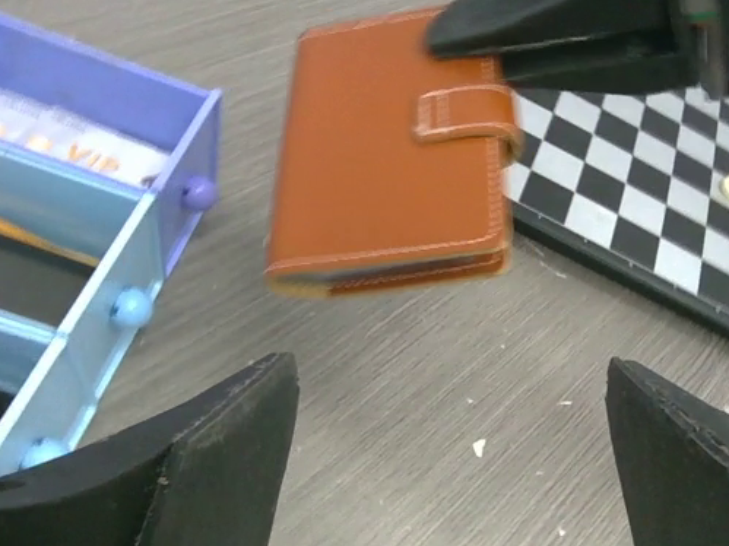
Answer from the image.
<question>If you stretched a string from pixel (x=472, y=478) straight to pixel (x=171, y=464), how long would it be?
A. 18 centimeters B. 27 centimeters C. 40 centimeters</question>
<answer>B.</answer>
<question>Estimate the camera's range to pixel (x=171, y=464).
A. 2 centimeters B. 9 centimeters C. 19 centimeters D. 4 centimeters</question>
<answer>B.</answer>
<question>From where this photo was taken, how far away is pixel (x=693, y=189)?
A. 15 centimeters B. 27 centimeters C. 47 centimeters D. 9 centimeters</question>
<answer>C.</answer>
